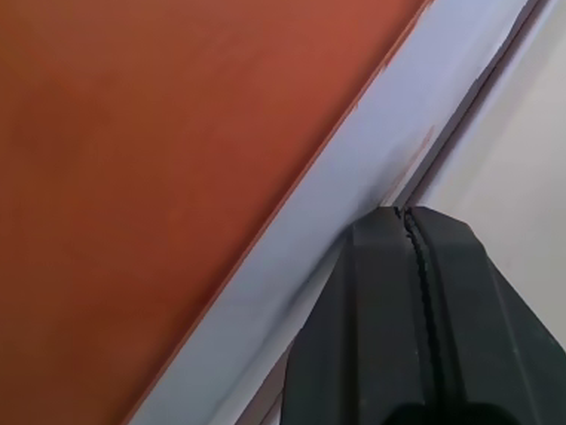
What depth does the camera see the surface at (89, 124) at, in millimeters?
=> 93 mm
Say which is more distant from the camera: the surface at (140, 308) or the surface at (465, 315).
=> the surface at (140, 308)
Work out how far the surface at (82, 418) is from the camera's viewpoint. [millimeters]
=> 81 mm
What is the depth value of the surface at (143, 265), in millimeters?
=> 87 mm
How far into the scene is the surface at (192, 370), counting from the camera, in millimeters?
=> 82 mm
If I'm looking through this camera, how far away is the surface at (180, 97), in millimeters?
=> 93 mm
